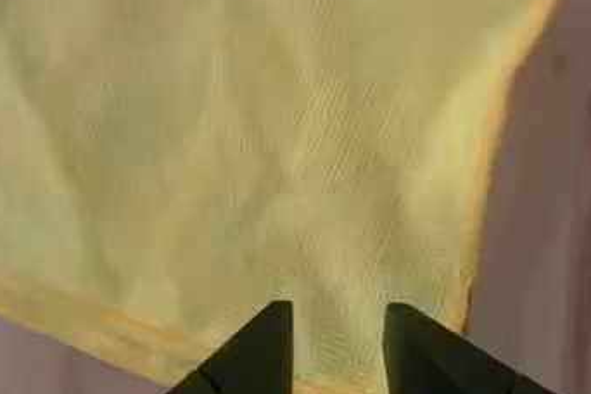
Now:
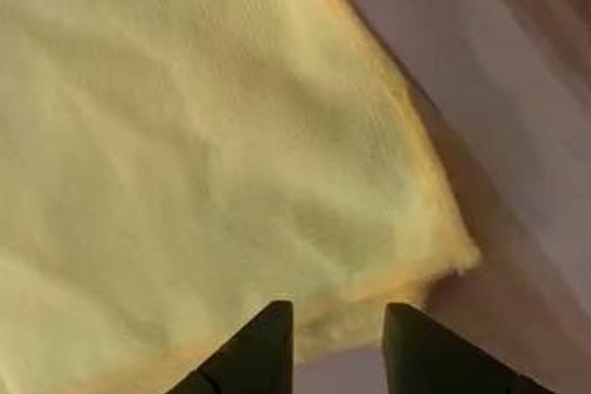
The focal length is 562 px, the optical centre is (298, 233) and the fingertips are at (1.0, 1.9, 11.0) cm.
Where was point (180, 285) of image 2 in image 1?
[171, 266]
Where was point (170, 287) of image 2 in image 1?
[160, 260]
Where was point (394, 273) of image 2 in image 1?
out of view
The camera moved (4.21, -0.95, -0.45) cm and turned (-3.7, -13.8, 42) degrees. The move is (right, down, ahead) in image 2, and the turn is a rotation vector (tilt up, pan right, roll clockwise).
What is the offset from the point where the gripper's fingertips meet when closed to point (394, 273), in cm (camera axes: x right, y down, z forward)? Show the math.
Same point in image 1: out of view, so can't triangulate
Depth ≈ 14.4 cm
Right of the camera = (x - centre x) · depth / focal length = (394 - 298) · 14.4 / 562 = 2.5 cm
Down from the camera = (y - centre y) · depth / focal length = (273 - 233) · 14.4 / 562 = 1.0 cm
Offset = (right, down, depth) - fingertips = (2.5, 1.0, 14.4) - (1.0, 1.9, 11.0) = (1.5, -0.9, 3.4) cm
Between the fingers? no
